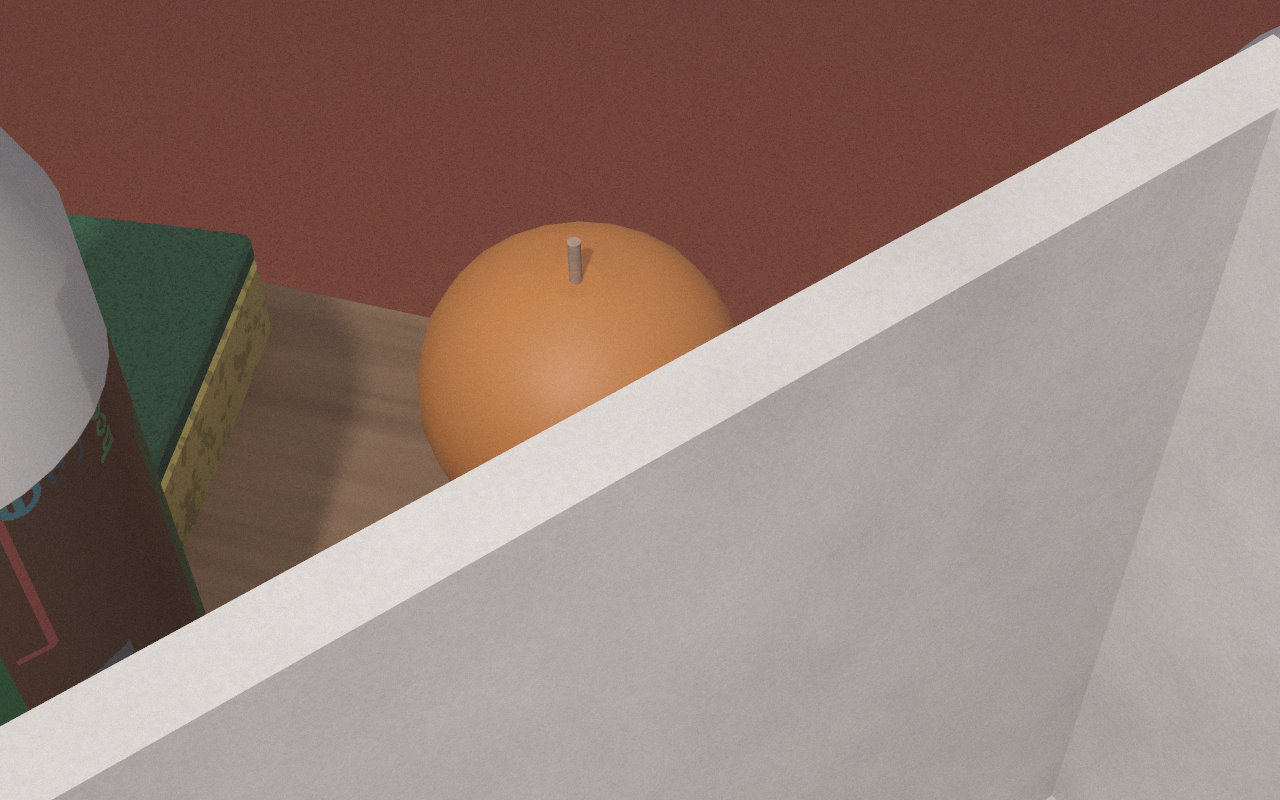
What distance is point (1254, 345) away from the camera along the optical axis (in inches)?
9.44

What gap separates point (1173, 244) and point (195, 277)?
23.2 centimetres

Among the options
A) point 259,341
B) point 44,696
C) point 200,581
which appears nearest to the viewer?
point 44,696

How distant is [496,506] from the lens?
0.598 feet

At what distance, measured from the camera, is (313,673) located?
0.175 meters

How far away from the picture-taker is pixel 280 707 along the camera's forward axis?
17.5 cm

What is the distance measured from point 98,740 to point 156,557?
129 millimetres

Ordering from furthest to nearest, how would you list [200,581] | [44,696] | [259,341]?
[259,341] → [200,581] → [44,696]

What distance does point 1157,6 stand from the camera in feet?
5.296

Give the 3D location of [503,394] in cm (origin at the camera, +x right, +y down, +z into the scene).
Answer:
(-2.5, -0.1, 34.6)

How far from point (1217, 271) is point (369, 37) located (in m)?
1.428

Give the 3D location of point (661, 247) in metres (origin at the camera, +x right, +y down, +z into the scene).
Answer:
(0.004, -0.030, 0.366)

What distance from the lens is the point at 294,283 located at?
1421 millimetres

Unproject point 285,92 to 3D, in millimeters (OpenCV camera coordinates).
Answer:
(-293, -254, 1558)

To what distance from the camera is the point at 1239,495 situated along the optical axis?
0.843 feet

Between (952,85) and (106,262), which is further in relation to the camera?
(952,85)

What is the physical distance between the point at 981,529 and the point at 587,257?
131 millimetres

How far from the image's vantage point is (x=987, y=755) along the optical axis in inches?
12.15

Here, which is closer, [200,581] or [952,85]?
[200,581]

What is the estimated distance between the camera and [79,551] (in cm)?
26.9

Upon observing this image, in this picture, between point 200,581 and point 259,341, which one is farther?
point 259,341

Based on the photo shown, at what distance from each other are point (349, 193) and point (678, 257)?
1147 millimetres

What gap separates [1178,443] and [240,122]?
53.31 inches
